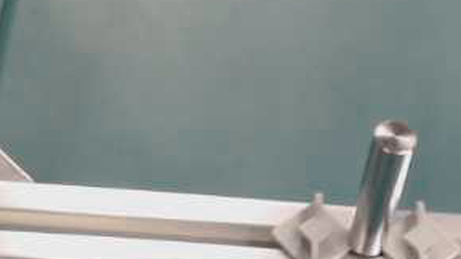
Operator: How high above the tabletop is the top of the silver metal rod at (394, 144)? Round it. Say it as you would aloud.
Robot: Eight centimetres
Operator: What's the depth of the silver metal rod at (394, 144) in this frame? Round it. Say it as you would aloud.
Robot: Twenty-eight centimetres
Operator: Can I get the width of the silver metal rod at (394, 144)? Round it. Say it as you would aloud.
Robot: One centimetre
